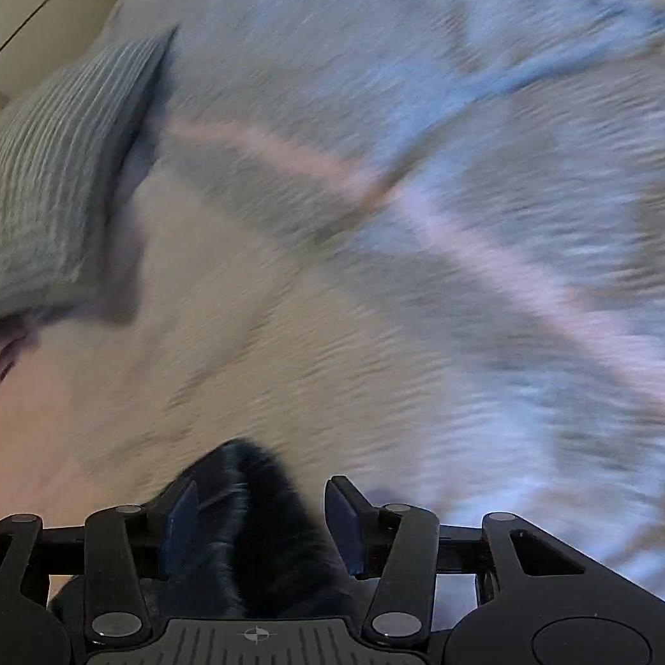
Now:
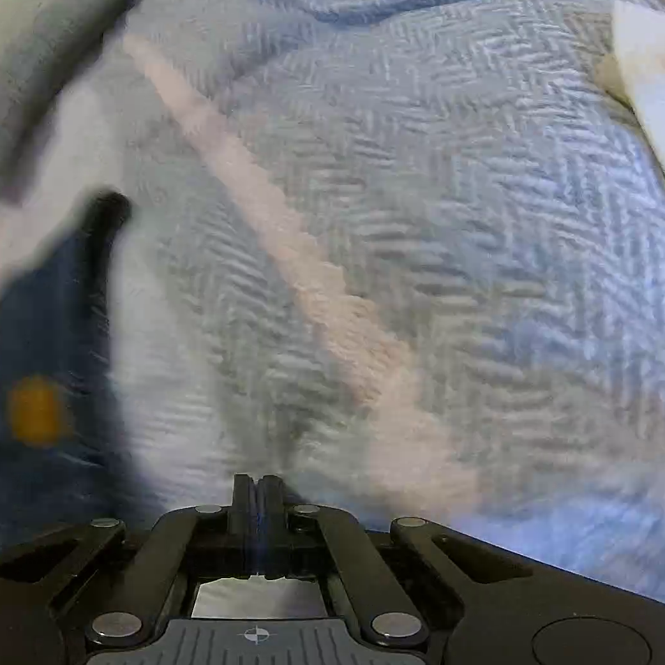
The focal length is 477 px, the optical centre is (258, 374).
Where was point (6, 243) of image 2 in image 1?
[118, 370]
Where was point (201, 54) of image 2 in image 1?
[347, 130]
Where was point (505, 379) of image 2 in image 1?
out of view
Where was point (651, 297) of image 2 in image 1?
out of view
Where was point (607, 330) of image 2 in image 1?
out of view
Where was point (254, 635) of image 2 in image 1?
on the gripper
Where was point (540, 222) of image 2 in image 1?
out of view
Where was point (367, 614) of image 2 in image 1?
on the gripper
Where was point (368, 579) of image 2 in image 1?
on the gripper
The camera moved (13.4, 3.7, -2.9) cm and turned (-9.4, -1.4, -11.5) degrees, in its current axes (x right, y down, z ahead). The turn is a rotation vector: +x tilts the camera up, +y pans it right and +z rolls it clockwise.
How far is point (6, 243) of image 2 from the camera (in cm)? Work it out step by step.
Match in image 1: (118, 370)
Lens distortion: too large to triangulate
Depth by eye ≈ 36.4 cm
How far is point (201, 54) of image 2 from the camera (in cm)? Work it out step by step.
Match in image 1: (347, 130)
Lens distortion: too large to triangulate
Depth by eye ≈ 26.9 cm
